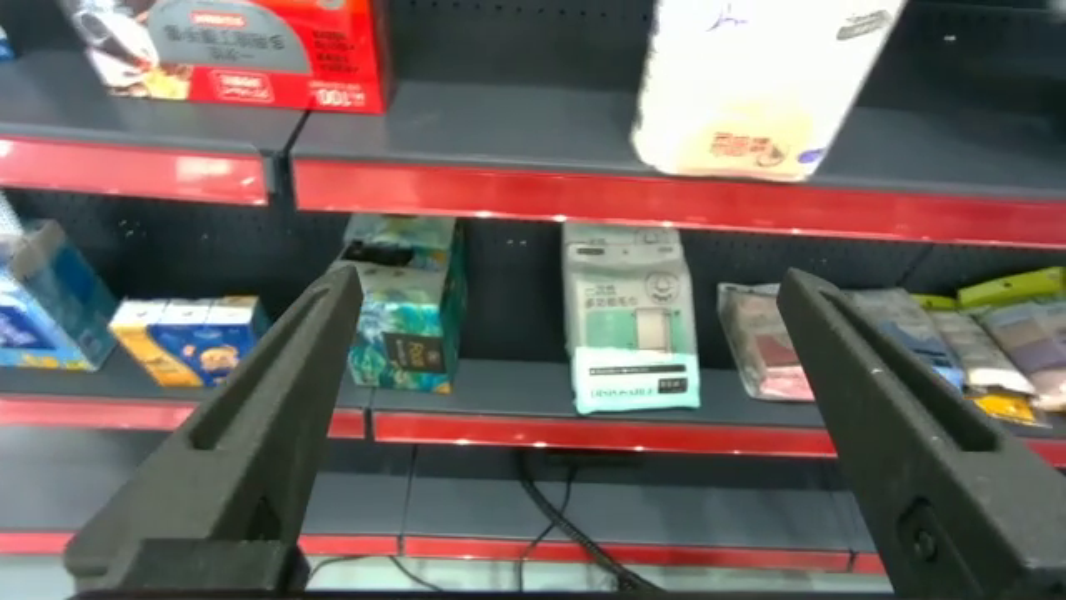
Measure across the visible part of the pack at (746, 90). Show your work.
Actual span ≈ 15.9 cm
Edges: (638, 90), (860, 90)
Apparent span = 860 - 638 = 222 px
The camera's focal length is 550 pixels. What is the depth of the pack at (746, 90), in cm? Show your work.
Distance = focal length × actual span / apparent span = 550 × 15.9 / 222 = 39.4 cm
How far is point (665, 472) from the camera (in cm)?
104.4
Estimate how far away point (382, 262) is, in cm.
61.8
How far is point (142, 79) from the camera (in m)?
0.444
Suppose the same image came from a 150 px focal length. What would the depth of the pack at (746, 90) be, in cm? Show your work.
Distance = focal length × actual span / apparent span = 150 × 15.9 / 222 = 10.7 cm
